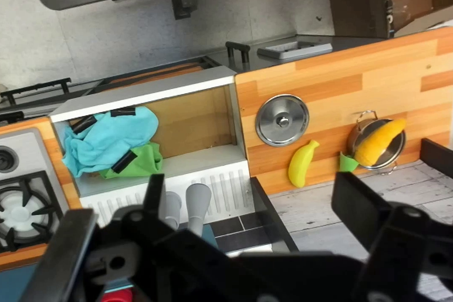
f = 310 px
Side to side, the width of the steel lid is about 100 mm.
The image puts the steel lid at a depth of 562 mm.
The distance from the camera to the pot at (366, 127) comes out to 579 mm.
